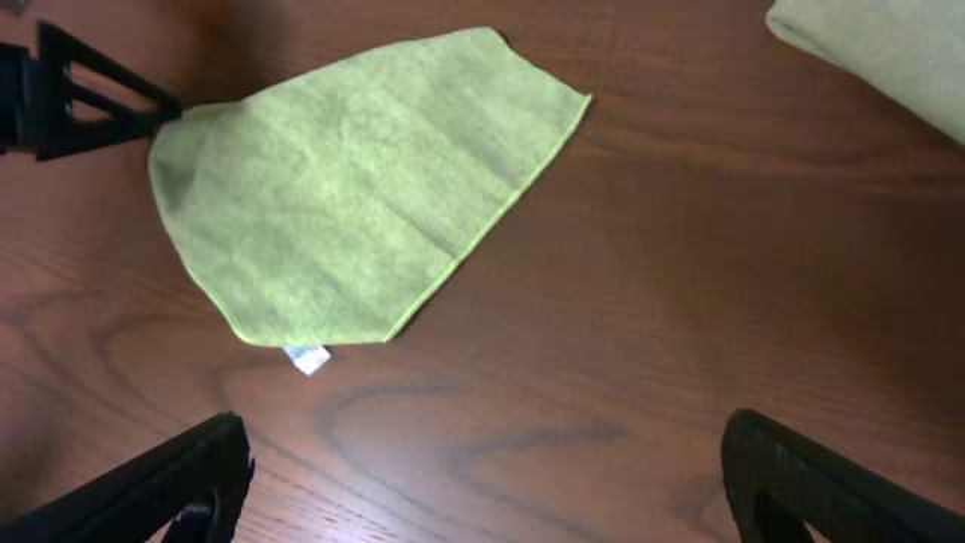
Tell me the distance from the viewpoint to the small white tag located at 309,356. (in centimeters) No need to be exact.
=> 35 centimeters
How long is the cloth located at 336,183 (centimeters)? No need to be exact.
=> 32 centimeters
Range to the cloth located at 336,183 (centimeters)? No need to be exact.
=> 38 centimeters
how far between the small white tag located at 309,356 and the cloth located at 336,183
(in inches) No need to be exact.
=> 5 inches
